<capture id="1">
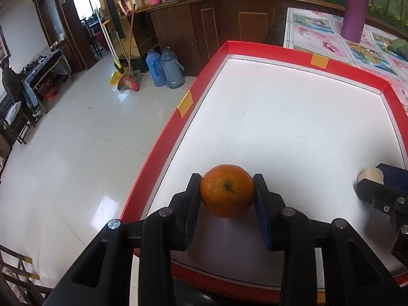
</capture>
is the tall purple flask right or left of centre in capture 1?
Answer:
right
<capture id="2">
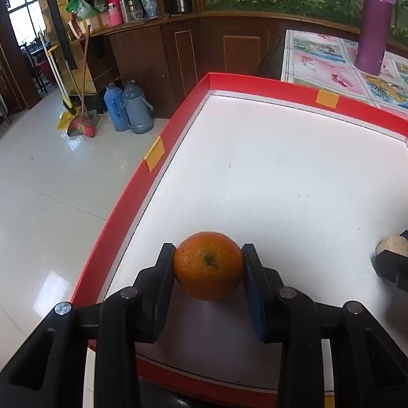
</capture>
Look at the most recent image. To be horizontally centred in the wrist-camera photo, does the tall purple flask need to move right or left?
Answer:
left
